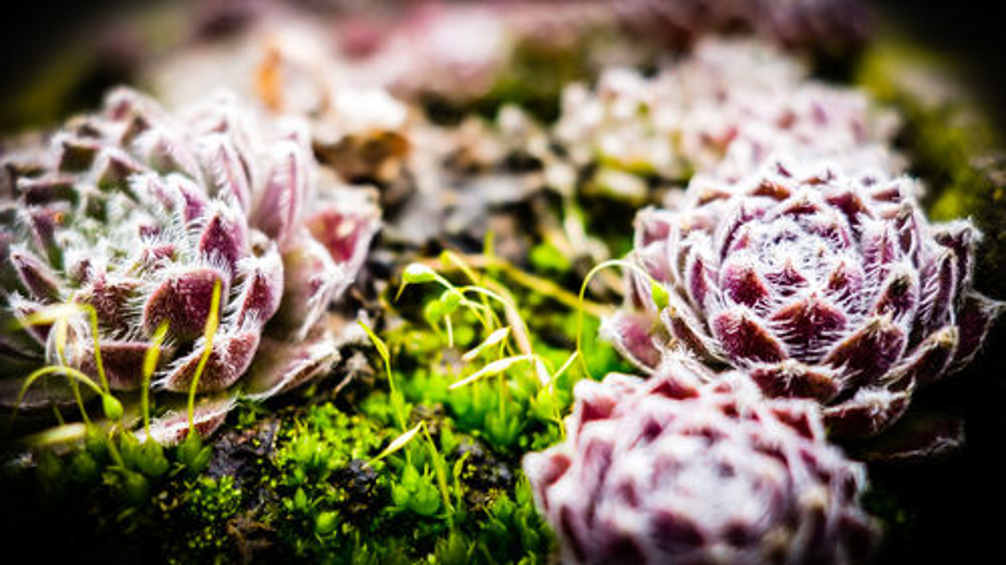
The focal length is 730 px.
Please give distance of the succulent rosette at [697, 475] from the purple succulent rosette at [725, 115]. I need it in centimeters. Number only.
5.5

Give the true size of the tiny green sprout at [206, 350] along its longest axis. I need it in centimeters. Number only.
1.2

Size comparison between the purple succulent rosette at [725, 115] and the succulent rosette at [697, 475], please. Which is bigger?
purple succulent rosette

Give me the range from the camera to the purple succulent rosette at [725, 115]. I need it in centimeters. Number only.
8.9

